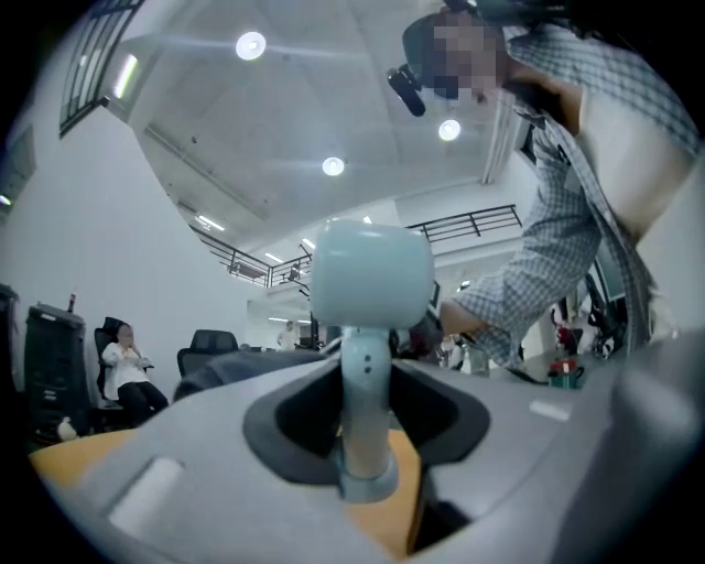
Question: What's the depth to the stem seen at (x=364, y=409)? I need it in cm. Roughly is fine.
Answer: 10 cm or so.

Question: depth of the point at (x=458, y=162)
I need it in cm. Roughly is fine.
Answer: The depth is 366 cm.

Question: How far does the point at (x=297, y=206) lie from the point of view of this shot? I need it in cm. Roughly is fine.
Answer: Depth: 478 cm.

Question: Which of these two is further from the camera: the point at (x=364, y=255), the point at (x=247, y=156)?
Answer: Farther: the point at (x=247, y=156)

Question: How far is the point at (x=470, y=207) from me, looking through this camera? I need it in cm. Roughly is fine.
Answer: Roughly 349 cm from the viewpoint.

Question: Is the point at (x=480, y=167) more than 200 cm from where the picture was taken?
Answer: Yes

